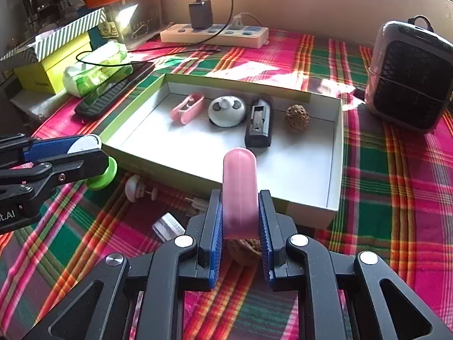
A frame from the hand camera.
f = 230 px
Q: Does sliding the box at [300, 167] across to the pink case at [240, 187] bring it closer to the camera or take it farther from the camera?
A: closer
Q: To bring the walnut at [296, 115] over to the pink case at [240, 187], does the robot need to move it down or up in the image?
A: down
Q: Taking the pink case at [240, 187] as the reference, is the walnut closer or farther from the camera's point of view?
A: farther
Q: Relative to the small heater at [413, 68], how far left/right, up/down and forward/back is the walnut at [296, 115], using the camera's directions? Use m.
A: left 0.139 m, down 0.056 m, forward 0.042 m
